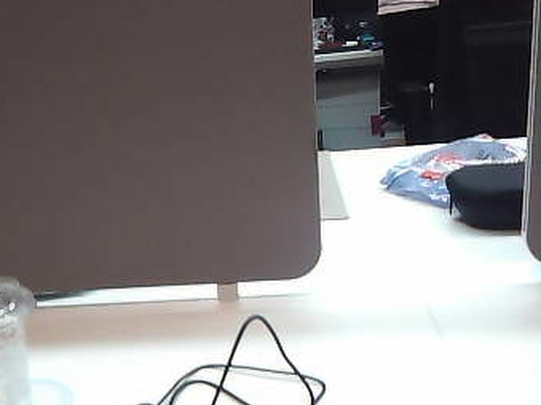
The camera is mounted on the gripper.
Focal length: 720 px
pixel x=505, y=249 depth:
0.87 meters
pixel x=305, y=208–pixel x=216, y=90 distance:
0.15 meters
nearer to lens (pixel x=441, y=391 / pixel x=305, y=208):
Pixel x=441, y=391
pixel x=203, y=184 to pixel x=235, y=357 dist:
0.18 meters
